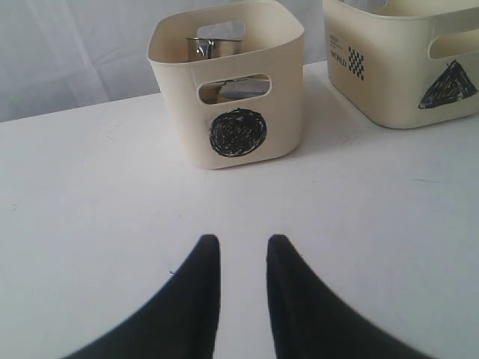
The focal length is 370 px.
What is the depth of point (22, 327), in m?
0.330
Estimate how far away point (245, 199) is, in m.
0.436
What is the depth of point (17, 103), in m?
0.794
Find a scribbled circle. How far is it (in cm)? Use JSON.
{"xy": [238, 130], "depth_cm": 45.6}
